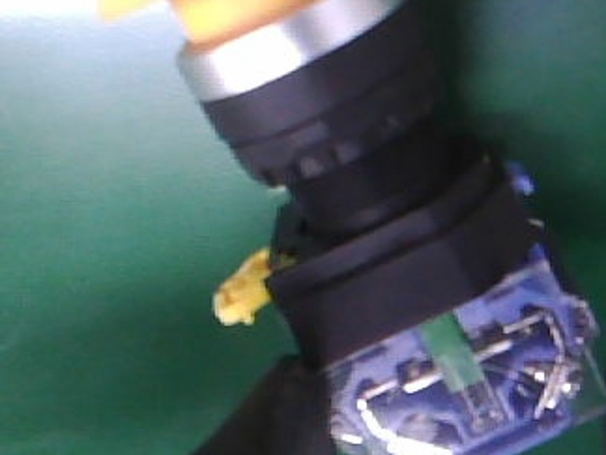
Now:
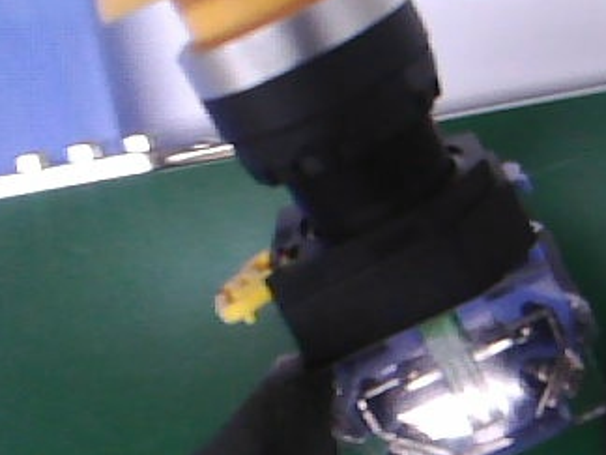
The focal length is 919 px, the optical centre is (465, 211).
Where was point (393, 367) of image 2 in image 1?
moved
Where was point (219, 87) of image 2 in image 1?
moved
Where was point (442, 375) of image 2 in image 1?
moved
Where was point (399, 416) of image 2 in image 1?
moved
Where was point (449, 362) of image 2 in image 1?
moved
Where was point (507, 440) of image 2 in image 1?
moved
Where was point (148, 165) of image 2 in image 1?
out of view
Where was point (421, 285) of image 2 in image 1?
moved
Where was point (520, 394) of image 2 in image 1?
moved
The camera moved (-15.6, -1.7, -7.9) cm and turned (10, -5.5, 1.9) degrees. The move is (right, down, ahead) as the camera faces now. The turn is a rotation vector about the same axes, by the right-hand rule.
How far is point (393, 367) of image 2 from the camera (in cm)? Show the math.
Match in image 1: it moved, so can't triangulate
Estimated depth: about 11.6 cm
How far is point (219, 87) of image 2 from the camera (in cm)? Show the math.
Match in image 1: it moved, so can't triangulate
Estimated depth: about 10.4 cm
